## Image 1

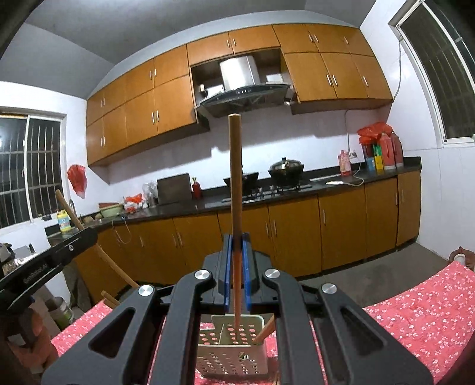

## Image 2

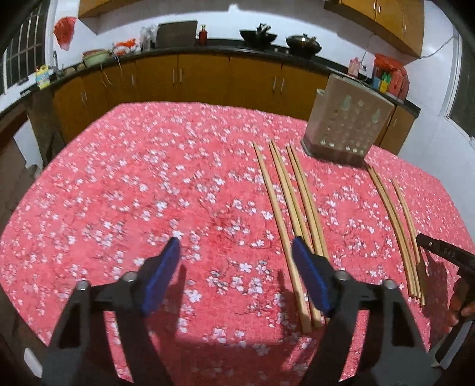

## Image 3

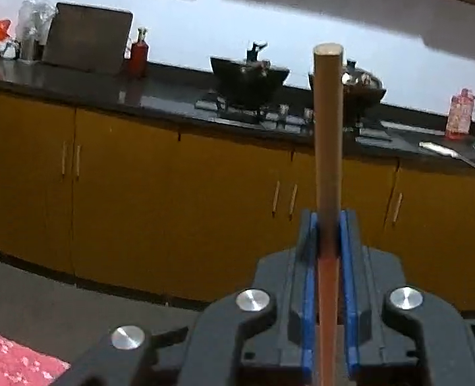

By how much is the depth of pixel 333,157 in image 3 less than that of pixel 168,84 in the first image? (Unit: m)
1.3 m
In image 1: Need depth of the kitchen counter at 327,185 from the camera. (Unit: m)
1.2 m
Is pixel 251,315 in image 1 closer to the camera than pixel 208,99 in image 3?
Yes
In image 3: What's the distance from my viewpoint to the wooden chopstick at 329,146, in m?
0.1 m
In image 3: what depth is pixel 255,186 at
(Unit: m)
1.3 m
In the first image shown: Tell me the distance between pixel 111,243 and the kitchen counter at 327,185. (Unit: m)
2.0 m
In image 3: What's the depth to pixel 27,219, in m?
1.4 m
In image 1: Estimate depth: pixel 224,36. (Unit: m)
1.3 m
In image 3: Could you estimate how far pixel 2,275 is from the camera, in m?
1.4 m
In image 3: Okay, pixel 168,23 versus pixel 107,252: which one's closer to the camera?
Pixel 107,252
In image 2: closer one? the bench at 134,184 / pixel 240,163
The bench at 134,184
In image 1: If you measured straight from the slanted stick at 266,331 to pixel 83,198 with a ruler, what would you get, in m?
2.4 m
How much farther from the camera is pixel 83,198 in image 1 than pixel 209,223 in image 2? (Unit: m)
1.4 m
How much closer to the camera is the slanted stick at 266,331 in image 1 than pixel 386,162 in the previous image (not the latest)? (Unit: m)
0.2 m
